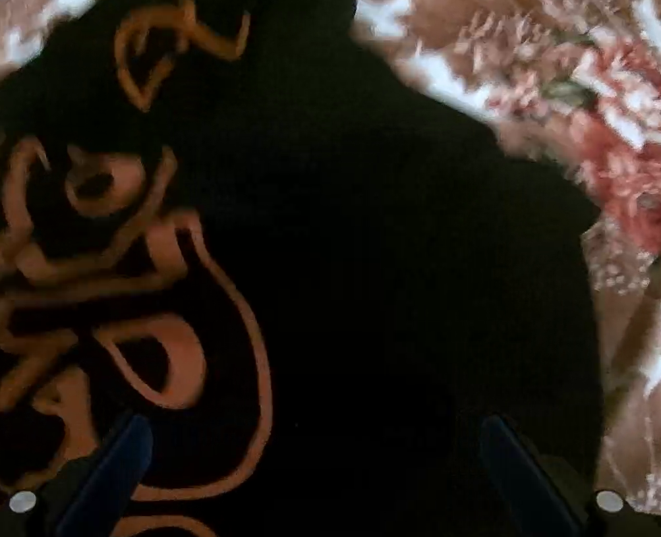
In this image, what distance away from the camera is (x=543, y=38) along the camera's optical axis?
0.304 meters

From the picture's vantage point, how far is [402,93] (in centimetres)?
21.5

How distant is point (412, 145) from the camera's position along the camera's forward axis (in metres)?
0.198

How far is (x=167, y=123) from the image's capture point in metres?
0.204

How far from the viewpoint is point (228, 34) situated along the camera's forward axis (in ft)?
0.770

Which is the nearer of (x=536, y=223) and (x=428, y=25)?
(x=536, y=223)

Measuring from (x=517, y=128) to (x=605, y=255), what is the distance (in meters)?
0.107

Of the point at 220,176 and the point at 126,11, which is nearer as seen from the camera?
the point at 220,176

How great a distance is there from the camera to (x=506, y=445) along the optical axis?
0.301 feet

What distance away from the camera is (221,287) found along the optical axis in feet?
0.547

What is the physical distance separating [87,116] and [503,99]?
0.289 meters

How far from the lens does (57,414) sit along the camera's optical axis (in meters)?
0.137

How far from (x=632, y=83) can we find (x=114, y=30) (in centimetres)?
47.6

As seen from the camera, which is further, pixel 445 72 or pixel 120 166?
pixel 445 72

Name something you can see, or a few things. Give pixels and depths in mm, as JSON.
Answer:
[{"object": "floral cloth", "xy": [650, 208], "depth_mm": 239}]

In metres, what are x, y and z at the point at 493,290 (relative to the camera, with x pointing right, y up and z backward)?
(0.072, -0.009, -0.169)

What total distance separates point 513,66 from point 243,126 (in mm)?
231

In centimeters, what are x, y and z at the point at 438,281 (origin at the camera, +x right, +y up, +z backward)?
(4.7, -0.5, -17.1)
